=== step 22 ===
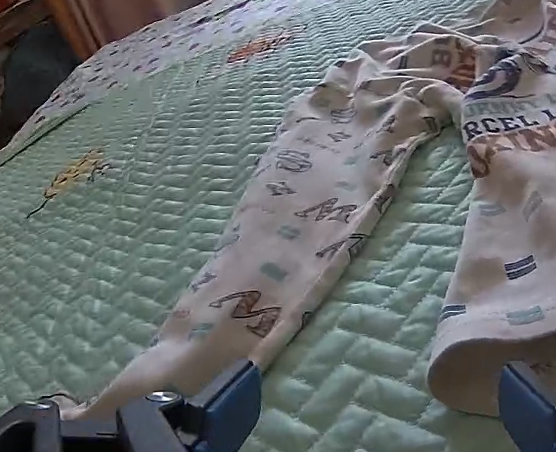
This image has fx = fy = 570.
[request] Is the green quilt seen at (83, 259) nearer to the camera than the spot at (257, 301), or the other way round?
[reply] The spot at (257, 301)
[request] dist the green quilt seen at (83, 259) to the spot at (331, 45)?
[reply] 370 mm
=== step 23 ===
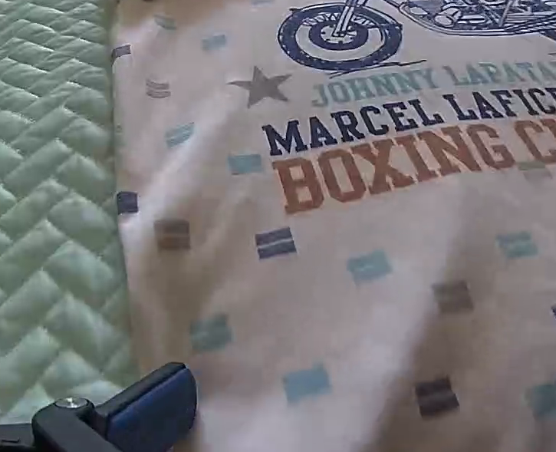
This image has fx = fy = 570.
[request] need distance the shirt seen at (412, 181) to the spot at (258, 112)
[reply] 67 mm
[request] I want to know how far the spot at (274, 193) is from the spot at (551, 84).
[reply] 135 mm
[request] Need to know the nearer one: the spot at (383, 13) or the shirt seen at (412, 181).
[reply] The shirt seen at (412, 181)
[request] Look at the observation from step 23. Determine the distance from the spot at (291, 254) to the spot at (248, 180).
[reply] 34 mm
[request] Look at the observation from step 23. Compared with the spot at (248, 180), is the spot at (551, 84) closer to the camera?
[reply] No
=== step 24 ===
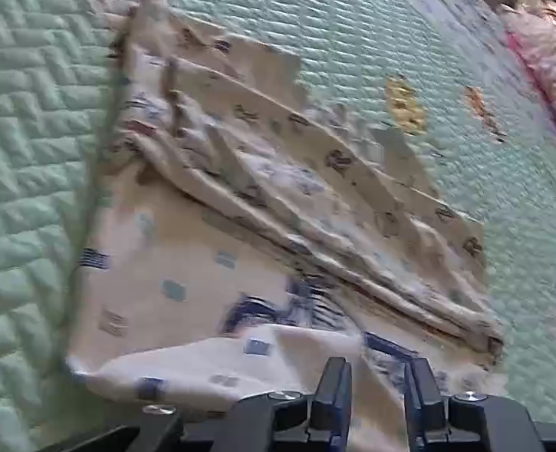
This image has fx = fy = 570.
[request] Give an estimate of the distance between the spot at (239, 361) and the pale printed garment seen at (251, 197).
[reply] 118 mm
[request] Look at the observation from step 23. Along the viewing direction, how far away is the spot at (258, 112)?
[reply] 220 mm
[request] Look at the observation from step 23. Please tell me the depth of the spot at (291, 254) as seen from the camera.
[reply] 177 mm
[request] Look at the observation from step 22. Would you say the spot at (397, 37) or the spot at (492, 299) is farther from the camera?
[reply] The spot at (397, 37)
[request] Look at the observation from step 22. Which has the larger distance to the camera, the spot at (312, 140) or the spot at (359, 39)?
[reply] The spot at (359, 39)
